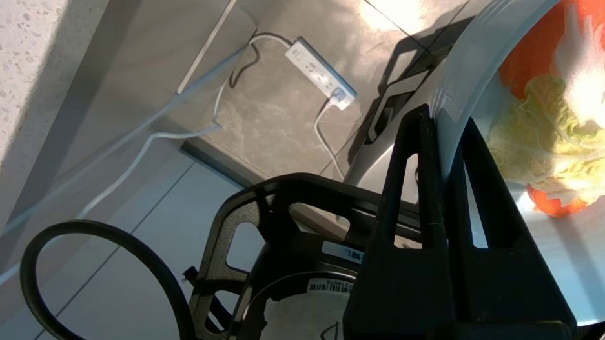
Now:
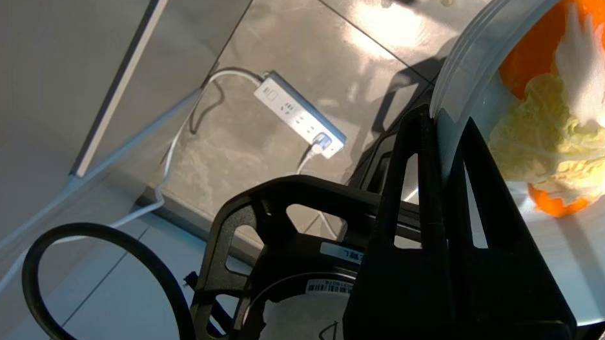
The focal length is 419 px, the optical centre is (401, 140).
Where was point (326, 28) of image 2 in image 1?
[344, 3]
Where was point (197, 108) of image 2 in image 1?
[237, 66]
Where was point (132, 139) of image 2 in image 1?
[203, 77]
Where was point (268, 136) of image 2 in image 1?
[293, 91]
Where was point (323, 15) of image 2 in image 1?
out of view
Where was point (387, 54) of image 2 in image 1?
[392, 25]
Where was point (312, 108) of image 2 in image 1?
[331, 68]
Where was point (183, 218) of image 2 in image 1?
[218, 161]
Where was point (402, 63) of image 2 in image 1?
[404, 33]
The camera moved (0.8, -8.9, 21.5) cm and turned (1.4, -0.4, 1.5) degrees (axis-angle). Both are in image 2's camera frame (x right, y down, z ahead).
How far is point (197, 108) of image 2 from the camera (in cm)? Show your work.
In image 1: (237, 66)
Lens distortion: small
With the camera's turn undone = (237, 66) rotated by (-1.4, 0.4, -1.5) degrees = (239, 81)
Shift in x = 239 - 197 = 42 px
Pixels from centre = 239 - 401 = -162 px
Depth = (focal length * move right - pixels from centre * move ahead) / shift = (419 * 0.8 - (-162) * 21.5) / 42 = (335.2 - (-3483)) / 42 = 3818.2 / 42 = 90.9 cm
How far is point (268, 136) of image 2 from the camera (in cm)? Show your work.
In image 1: (293, 91)
Lens distortion: small
With the camera's turn undone = (293, 91) rotated by (-1.4, 0.4, -1.5) degrees = (295, 104)
Shift in y = 104 - 136 = -32 px
Pixels from centre = 104 - 140 = -36 px
Depth = (focal length * move down - pixels from centre * move ahead) / shift = (419 * (-8.9) - (-36) * 21.5) / (-32) = (-3729.1 - (-774)) / (-32) = -2955.1 / (-32) = 92.3 cm
